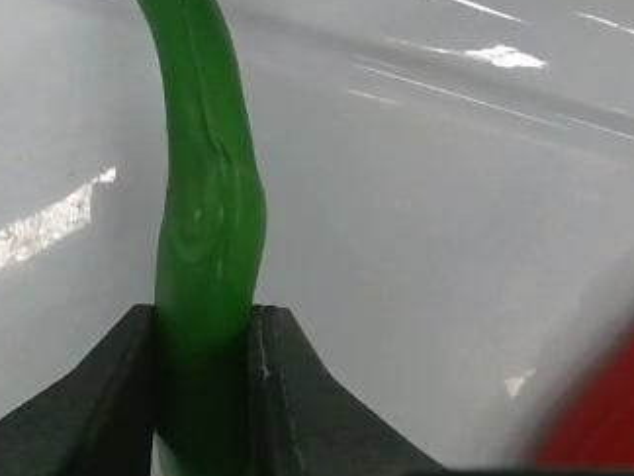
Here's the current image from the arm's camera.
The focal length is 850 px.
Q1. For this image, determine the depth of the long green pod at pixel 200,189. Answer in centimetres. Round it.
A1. 13 cm

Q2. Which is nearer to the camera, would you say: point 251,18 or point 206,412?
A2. Point 206,412

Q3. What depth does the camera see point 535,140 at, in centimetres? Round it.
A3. 17 cm

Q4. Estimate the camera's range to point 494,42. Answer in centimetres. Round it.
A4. 17 cm

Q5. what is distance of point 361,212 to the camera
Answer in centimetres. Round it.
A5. 17 cm

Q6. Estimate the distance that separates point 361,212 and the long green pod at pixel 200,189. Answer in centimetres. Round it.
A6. 5 cm

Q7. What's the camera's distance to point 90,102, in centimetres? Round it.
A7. 16 cm

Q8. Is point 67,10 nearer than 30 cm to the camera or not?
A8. Yes

